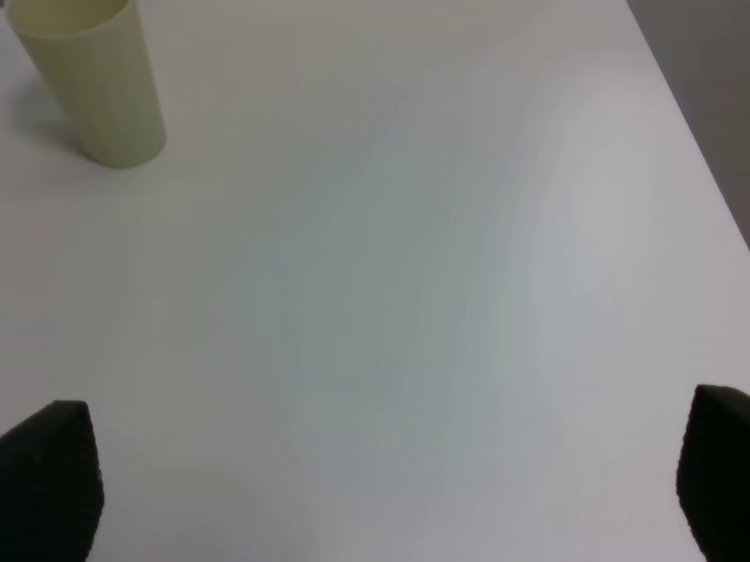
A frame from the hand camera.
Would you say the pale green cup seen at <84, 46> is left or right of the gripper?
left
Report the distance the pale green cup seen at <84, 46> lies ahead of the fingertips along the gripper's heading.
25.6 centimeters
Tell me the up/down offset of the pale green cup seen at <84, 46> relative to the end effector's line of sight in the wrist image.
up: 4.6 centimeters
